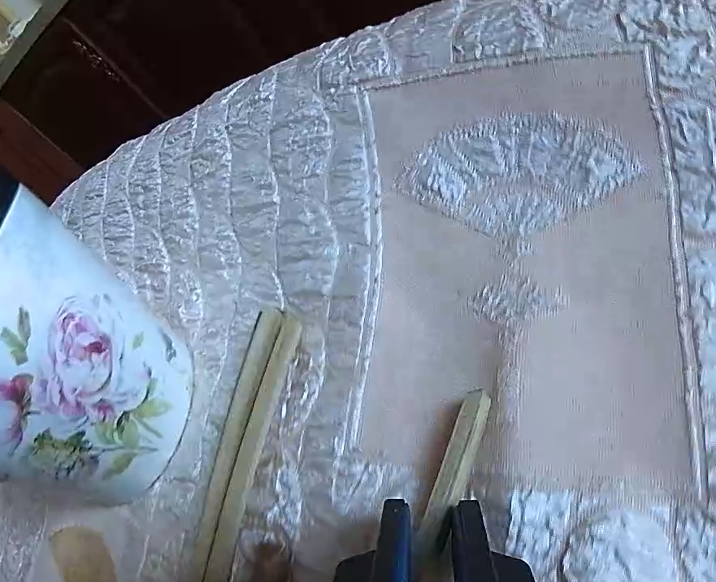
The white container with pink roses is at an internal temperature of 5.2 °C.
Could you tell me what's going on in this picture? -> A black gripper is at a light wooden stick on a shiny, pale pink quilted fabric, with two more sticks and a white flowered container nearby.
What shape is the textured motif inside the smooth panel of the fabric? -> It is shaped like an open hand fan.
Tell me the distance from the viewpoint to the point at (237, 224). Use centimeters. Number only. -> 21.6
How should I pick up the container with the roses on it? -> Gently, around its sides.
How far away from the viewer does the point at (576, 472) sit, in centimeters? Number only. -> 10.7
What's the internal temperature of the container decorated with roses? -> Its internal temperature is 5.2 °C.
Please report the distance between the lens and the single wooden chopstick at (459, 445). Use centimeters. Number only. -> 12.5
